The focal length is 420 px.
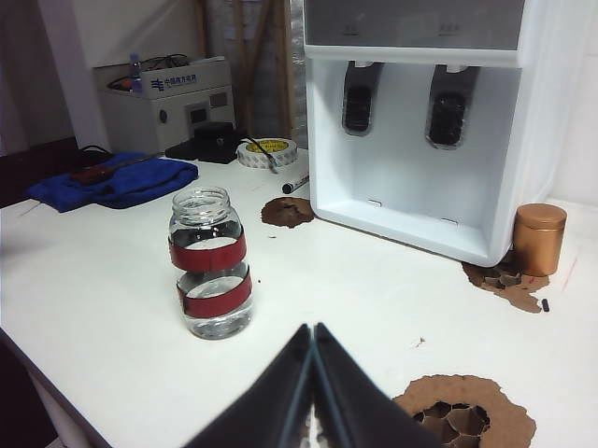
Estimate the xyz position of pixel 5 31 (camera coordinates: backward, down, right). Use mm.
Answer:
(-3051, -1390, -2162)

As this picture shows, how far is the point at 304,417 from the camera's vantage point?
0.243ft

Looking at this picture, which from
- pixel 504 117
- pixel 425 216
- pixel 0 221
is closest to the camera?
pixel 504 117

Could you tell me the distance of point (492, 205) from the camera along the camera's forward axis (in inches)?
17.69

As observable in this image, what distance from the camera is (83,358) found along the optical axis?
0.37m

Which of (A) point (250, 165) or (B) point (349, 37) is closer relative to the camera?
(B) point (349, 37)

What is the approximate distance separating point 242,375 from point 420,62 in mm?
327

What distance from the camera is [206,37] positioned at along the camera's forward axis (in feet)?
7.54

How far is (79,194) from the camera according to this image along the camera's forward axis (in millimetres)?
677

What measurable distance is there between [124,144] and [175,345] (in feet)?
6.40

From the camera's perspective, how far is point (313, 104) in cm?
52.0

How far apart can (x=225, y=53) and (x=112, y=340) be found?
2.14m

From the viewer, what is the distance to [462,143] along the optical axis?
16.98 inches

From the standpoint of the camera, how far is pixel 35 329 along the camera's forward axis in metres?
0.41

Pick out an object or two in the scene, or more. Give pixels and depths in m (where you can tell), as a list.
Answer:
- water bottle (211, 265)
- table (112, 280): 0.480 m

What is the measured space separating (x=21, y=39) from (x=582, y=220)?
3797 millimetres

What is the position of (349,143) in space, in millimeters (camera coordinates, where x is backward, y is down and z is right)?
(-561, -106, 60)
